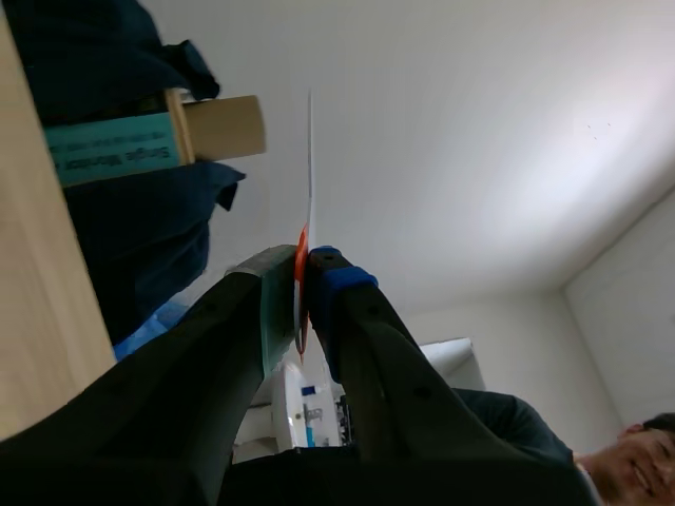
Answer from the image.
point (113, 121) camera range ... 18.8 inches.
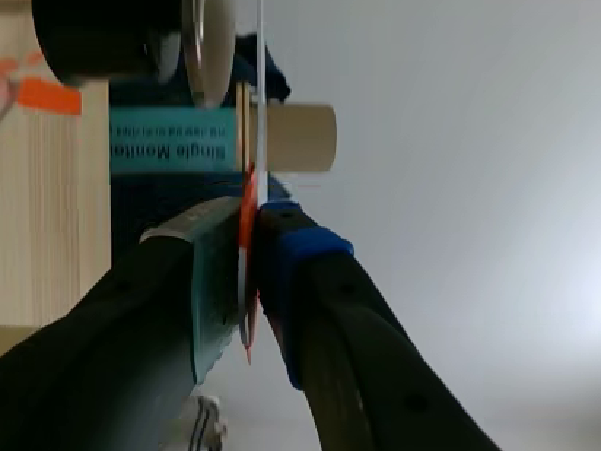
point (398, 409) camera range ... 2.6 inches.
